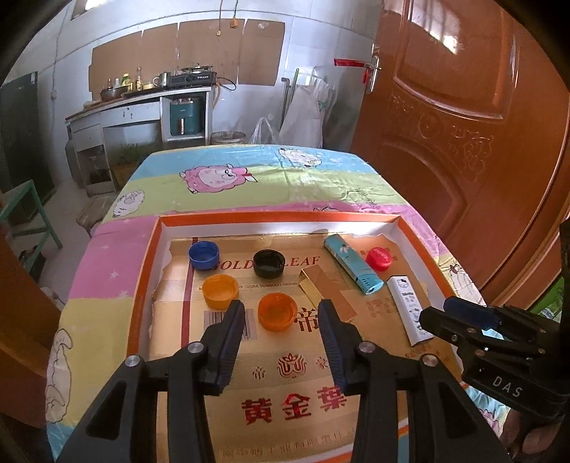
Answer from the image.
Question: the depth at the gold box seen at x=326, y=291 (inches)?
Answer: 6.9

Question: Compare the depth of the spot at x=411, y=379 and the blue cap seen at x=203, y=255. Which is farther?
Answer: blue cap seen at x=203, y=255

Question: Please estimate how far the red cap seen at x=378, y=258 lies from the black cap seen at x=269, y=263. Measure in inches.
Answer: 4.8

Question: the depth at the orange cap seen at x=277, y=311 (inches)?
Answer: 6.6

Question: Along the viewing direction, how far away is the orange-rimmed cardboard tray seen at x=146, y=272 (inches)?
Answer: 6.4

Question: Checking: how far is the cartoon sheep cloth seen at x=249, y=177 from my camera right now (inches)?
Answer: 13.8

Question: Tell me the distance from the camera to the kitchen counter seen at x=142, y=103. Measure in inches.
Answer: 38.7

